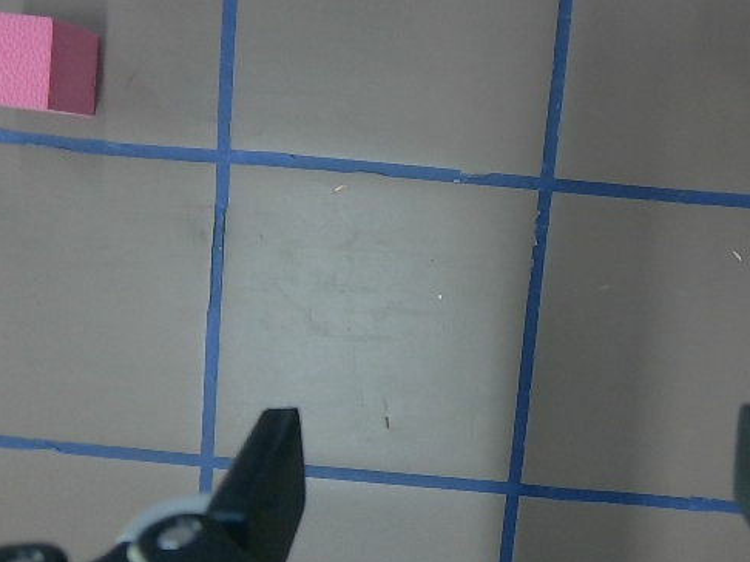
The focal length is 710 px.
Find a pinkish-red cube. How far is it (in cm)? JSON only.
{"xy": [33, 62], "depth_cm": 41.2}
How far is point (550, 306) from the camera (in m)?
0.492
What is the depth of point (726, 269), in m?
0.489
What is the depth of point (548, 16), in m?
0.467
